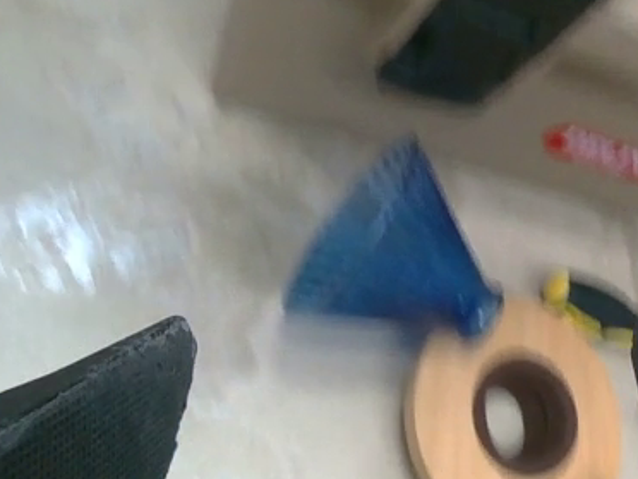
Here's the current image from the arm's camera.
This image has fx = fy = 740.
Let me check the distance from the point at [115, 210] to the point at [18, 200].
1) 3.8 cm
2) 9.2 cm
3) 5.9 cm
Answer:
1)
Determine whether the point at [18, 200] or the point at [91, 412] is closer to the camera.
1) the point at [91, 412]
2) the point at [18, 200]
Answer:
1)
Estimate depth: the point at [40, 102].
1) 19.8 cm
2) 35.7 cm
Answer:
2)
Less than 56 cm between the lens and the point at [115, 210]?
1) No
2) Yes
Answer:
2)
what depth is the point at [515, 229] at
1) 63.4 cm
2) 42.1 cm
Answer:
2)
